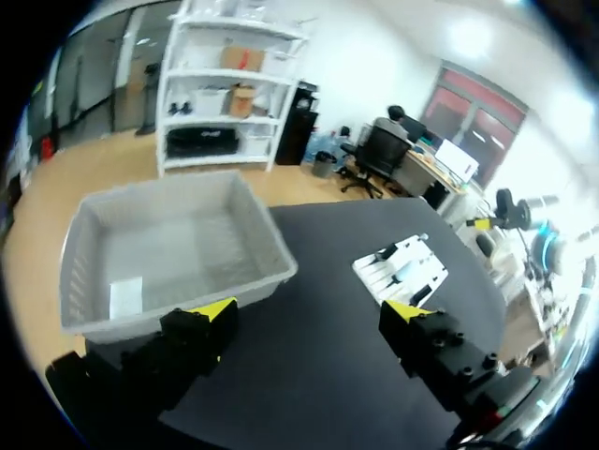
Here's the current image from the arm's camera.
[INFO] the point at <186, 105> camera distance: 4 feet
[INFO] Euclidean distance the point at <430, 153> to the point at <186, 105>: 9 feet
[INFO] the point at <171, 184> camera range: 1 foot
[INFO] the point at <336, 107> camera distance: 7 feet
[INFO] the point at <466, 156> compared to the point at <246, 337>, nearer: the point at <246, 337>
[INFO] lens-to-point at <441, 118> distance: 7 feet
